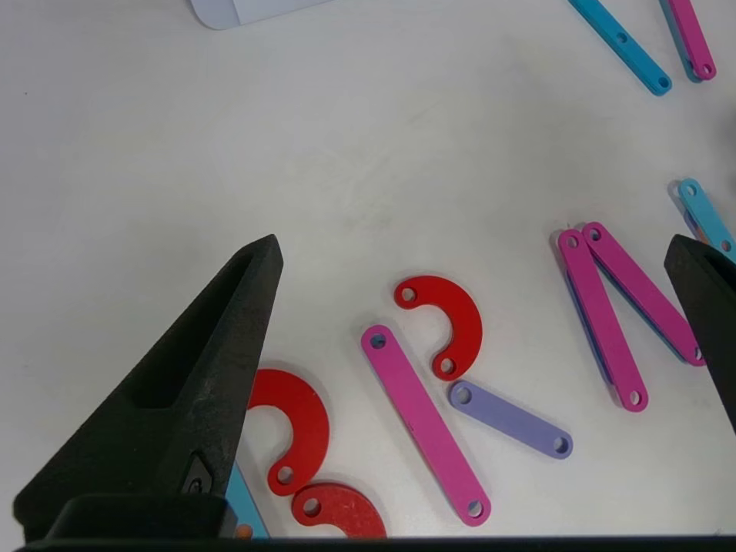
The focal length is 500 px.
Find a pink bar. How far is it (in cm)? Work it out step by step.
Location: (443, 456)
Endpoints: (369, 328), (482, 523)
Span in the image = √((482 - 369)² + (523 - 328)²) = 225 px
Real span ≈ 13.0 cm
Depth = focal length × real span / span in the image = 500 × 13.0 / 225 = 28.9 cm
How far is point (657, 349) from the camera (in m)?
0.350
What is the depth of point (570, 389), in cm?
32.7
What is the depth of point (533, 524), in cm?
30.1
